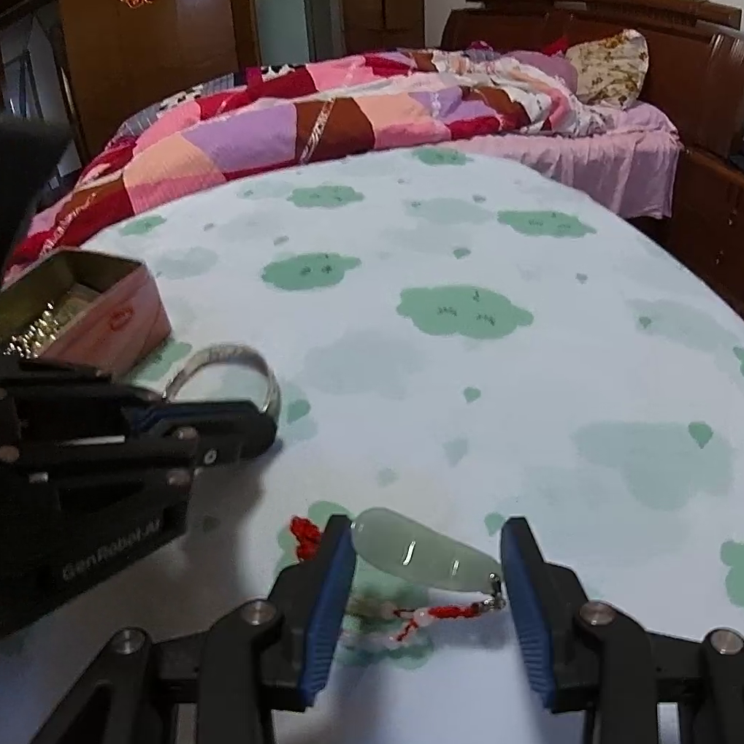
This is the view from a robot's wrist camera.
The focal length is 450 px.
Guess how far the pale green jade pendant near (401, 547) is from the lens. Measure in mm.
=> 115 mm
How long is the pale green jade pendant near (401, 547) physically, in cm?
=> 4.4 cm
